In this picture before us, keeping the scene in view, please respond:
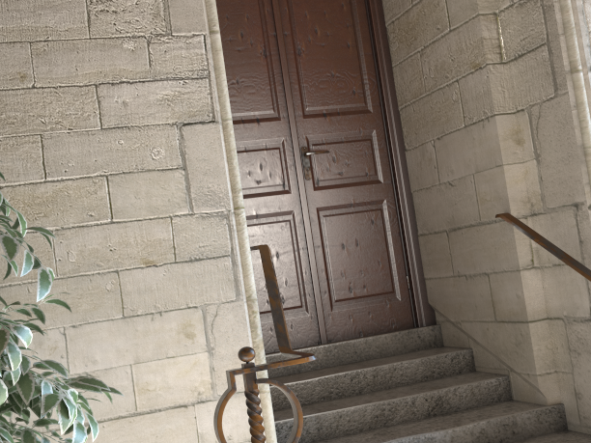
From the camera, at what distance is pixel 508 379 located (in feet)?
11.6

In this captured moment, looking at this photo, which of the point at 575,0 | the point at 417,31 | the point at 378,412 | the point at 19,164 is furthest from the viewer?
the point at 417,31

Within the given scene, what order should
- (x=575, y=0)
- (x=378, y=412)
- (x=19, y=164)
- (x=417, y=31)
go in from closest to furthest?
(x=19, y=164) < (x=575, y=0) < (x=378, y=412) < (x=417, y=31)

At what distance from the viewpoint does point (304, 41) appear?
13.2ft

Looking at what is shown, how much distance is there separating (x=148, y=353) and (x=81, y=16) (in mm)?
995

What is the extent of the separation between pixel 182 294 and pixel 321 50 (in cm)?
191

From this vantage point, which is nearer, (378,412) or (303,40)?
(378,412)

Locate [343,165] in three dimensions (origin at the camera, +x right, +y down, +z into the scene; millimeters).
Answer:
(223, -263, 4016)

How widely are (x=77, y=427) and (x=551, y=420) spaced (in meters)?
2.18

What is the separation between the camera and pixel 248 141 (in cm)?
386

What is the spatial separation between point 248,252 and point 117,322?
0.44 m

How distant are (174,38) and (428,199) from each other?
5.74 ft

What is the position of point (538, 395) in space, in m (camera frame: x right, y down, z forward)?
(0.95, 0.68, 3.37)

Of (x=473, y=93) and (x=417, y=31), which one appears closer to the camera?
(x=473, y=93)

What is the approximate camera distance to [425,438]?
10.2ft

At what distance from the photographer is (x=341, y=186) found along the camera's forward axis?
3999 mm

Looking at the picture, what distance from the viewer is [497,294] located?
3504mm

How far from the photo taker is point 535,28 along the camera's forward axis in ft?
10.6

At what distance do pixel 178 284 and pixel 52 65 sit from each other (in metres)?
0.73

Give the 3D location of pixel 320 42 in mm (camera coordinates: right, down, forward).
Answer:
(116, -844, 4036)

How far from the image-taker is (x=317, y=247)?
3.92m

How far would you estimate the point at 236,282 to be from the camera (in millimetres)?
2546
